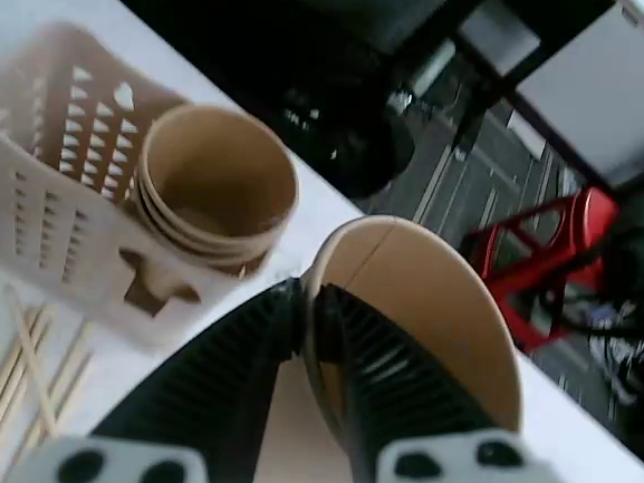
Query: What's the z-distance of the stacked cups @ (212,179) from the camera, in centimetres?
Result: Approximately 30.6 centimetres.
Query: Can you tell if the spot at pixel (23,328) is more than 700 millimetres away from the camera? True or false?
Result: false
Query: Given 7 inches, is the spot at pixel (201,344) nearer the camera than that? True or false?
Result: true
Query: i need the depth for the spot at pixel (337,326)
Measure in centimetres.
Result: It's roughly 12.1 centimetres from the lens.
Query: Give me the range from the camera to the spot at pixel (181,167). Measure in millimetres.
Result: 291 millimetres, roughly.
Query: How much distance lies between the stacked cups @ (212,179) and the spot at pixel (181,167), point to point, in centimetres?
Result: My estimate is 2.2 centimetres.
